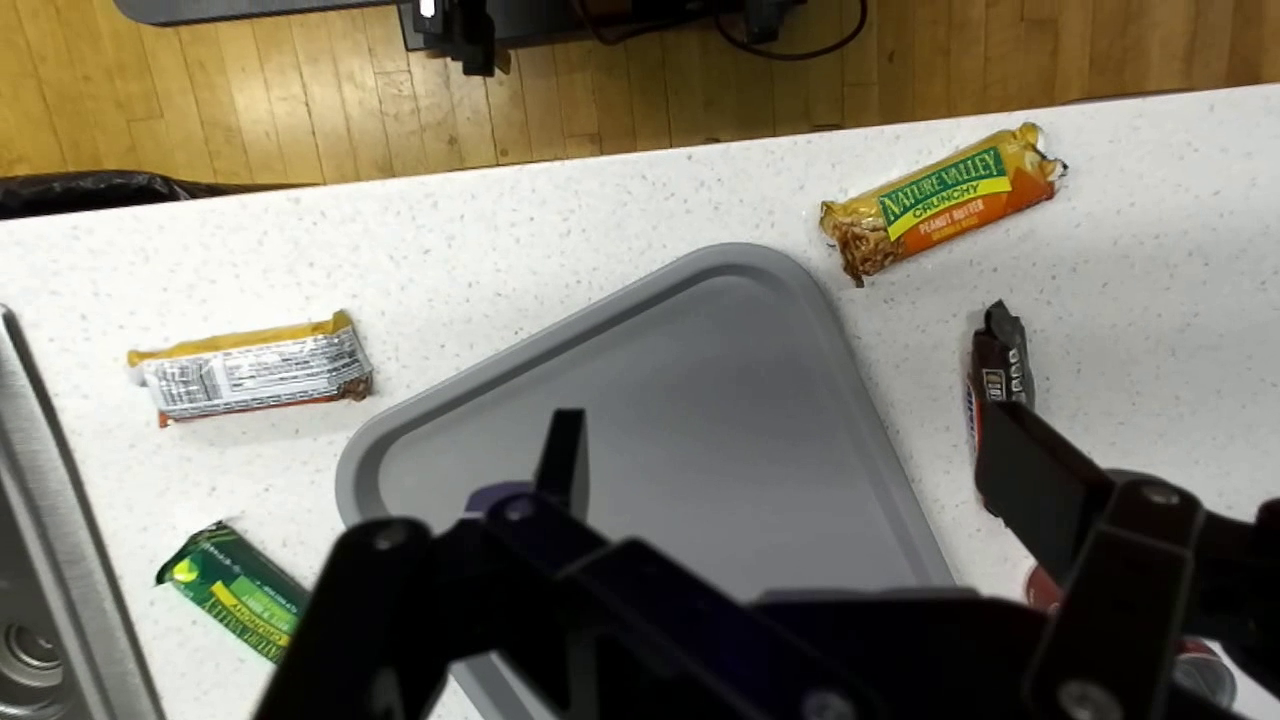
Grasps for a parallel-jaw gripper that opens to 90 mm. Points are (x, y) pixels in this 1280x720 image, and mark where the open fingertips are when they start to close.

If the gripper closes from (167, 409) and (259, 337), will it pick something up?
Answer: No

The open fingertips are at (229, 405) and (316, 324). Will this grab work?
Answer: No

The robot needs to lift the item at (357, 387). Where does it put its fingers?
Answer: [[232, 313], [269, 419]]

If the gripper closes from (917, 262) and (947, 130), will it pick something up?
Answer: Yes

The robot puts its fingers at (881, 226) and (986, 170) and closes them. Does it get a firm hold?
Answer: No

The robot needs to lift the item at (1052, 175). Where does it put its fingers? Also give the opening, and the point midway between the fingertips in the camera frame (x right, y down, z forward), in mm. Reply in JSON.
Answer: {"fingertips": [[914, 145], [952, 250]], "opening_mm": 62, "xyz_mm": [155, -83, 396]}

